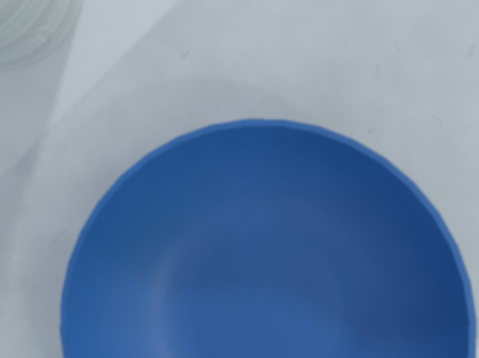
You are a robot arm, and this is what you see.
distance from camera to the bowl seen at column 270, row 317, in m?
~0.285 metres

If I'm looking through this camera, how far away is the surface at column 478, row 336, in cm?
~27.7 centimetres

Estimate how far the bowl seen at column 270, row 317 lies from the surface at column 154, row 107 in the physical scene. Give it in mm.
~125 millimetres

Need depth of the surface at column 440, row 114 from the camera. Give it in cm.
~28.4 centimetres

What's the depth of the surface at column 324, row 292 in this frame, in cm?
~28.3 centimetres

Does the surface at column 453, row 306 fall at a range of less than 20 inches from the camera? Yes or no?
yes

